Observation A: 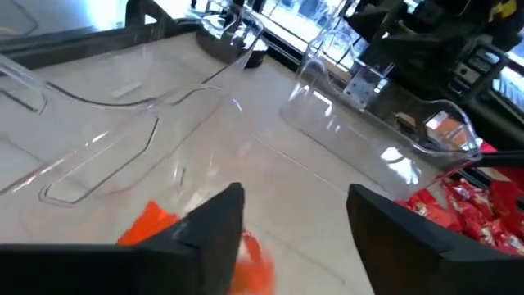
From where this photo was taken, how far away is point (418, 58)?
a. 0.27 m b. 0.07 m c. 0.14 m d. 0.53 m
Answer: a.
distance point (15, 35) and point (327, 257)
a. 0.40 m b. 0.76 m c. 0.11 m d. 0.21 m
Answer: a.
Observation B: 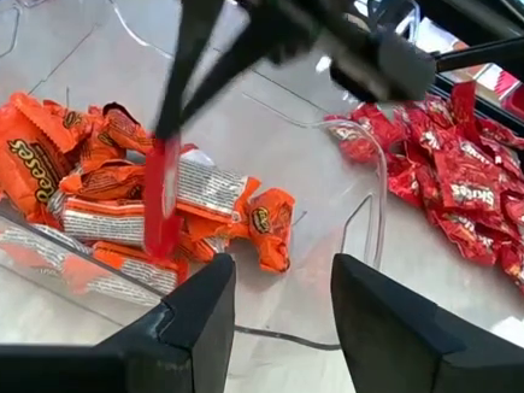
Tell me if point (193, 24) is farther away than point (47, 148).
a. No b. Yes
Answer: a.
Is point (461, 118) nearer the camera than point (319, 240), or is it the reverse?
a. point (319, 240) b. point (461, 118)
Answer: a.
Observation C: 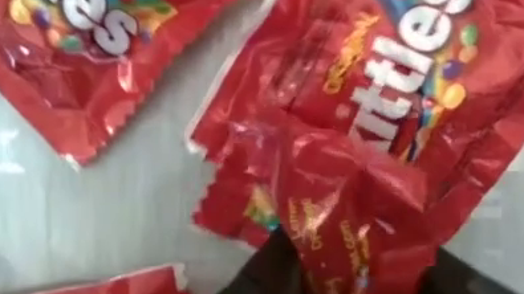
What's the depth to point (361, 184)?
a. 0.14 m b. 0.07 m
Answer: b.
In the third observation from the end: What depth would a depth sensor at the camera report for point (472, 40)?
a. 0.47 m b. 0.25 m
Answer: b.
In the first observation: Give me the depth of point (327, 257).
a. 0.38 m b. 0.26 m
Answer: b.
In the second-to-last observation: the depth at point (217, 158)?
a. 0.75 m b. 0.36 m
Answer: b.
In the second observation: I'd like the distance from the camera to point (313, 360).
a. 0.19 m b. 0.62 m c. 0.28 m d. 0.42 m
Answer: c.
